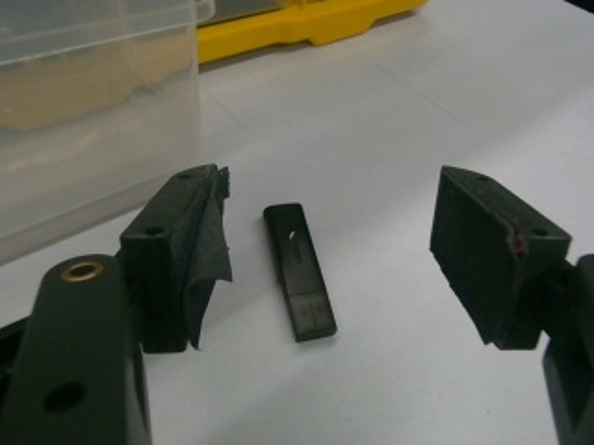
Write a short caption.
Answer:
A small black stick lies on a white surface between two gripper fingers.
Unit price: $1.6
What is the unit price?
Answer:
The unit price is $1.6.
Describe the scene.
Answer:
Two dark gripper fingers with worn pads frame a small black stick, which looks like a USB drive, on a white surface. A translucent container sits at the upper left, with a yellow object behind it.
Tell me the distance from the viewpoint to pixel (400,292). Round it.
Answer:
Roughly 17 cm.
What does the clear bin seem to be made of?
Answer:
Translucent plastic
